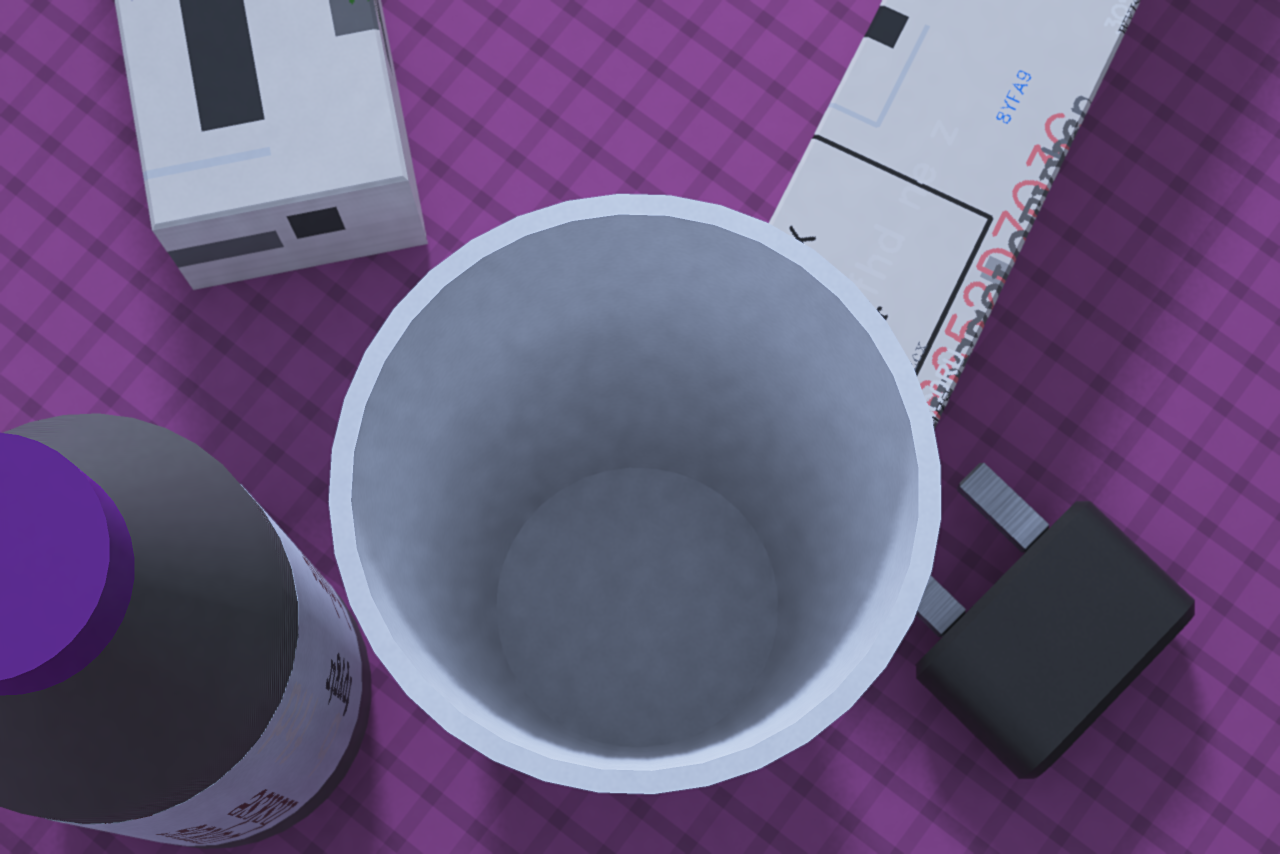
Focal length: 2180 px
Which is farther away in this picture, the spot at pixel (276, 768) or the cup seen at (635, 493)? Reply in plain English.
Answer: Probably the cup seen at (635, 493).
how far past the spot at pixel (186, 592) is the spot at pixel (1043, 177), depth-wise
A rough figure will do. Reply in plain English.
Answer: Around 10 cm, I think.
the camera and the spot at pixel (979, 770) less than 30 cm apart? Reply YES or NO.
Answer: NO
